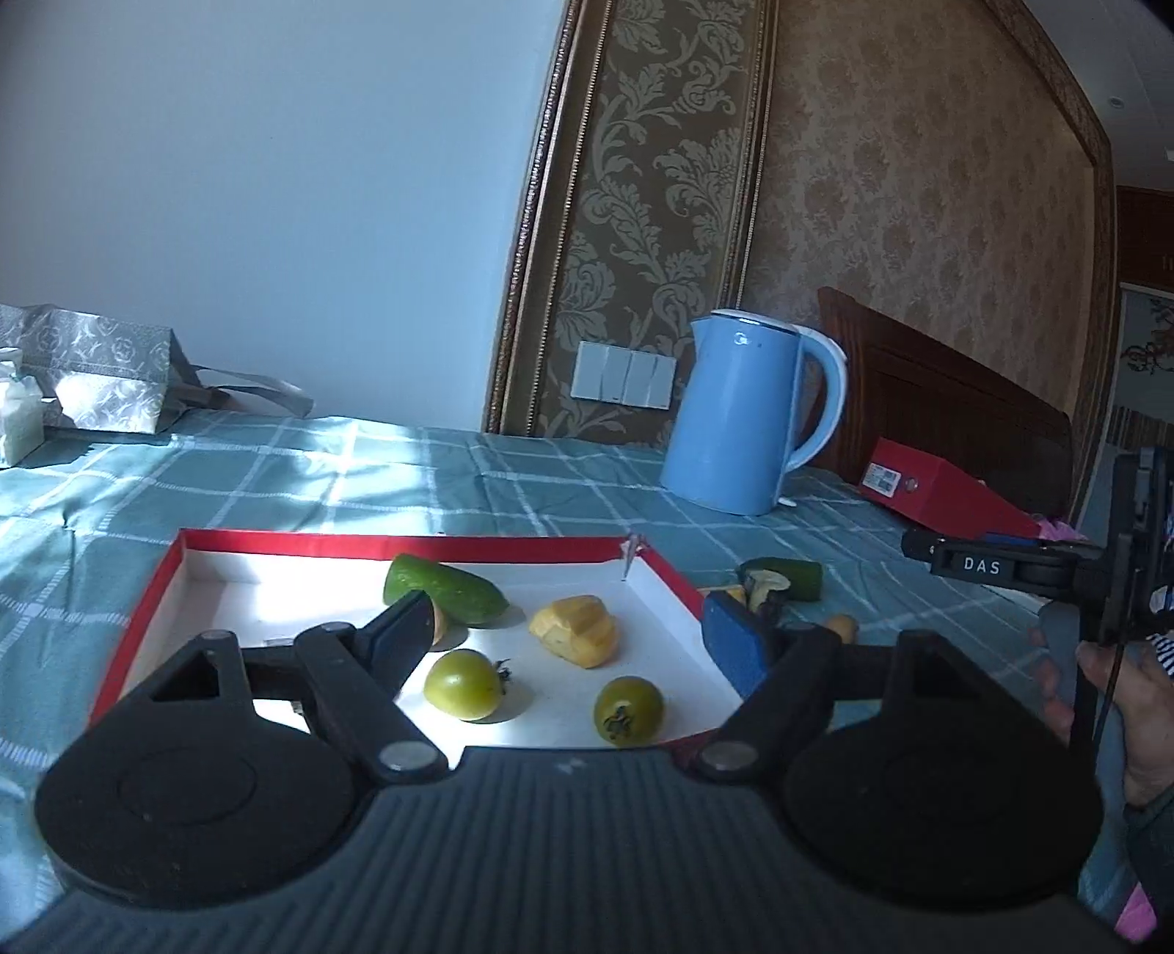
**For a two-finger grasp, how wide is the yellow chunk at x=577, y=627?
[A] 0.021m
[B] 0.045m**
[B]

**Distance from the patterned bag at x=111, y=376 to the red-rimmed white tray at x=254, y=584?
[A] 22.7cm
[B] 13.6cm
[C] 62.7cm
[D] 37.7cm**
[D]

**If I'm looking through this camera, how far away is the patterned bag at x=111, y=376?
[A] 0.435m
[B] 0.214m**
[A]

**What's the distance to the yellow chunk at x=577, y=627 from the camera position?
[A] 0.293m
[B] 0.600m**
[A]

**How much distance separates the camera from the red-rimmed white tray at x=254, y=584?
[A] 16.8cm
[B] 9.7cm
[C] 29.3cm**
[C]

